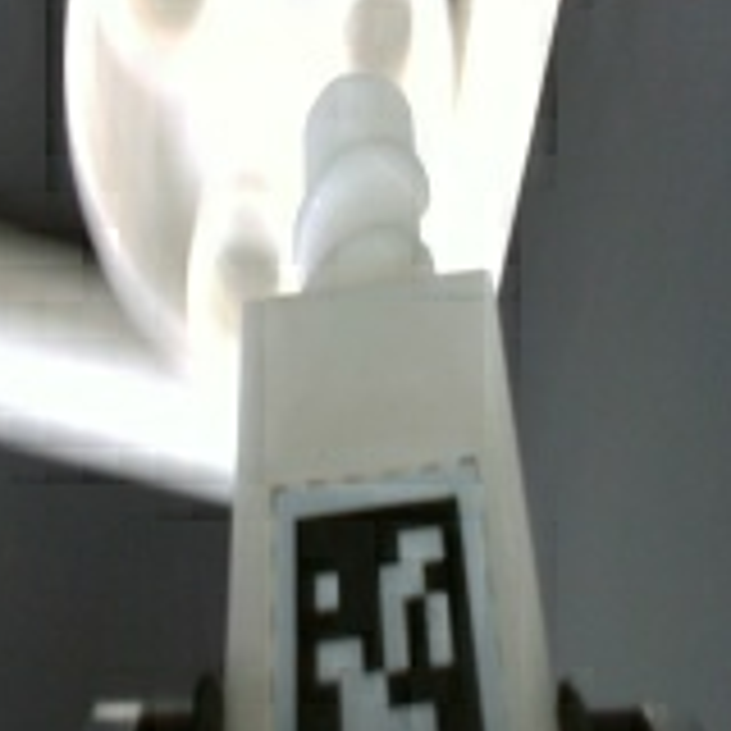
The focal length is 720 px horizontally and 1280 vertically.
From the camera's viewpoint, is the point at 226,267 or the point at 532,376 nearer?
the point at 226,267

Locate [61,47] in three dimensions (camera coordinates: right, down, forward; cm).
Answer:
(-8.9, -5.2, 21.0)

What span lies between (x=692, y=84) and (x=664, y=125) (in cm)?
1.0

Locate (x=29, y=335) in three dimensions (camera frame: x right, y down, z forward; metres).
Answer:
(-0.096, -0.005, 0.204)

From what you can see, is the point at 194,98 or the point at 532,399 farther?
the point at 532,399

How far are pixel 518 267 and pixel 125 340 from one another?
12.5 centimetres

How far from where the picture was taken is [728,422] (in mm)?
261

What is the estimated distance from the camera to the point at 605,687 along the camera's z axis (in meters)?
0.29

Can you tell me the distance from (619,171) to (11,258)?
190mm

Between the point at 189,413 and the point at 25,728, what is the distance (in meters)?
0.12

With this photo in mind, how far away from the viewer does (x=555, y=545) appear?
0.884 feet

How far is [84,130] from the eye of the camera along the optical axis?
191 mm

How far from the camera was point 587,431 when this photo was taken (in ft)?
0.84

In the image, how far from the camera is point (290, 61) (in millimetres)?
210

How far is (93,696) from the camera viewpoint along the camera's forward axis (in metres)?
0.27

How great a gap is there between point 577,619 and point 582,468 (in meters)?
0.04

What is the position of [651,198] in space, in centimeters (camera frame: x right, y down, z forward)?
(9.2, -3.0, 23.6)

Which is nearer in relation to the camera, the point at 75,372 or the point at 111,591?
the point at 75,372

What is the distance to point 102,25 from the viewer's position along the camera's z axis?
192 millimetres

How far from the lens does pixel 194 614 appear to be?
26.3 centimetres
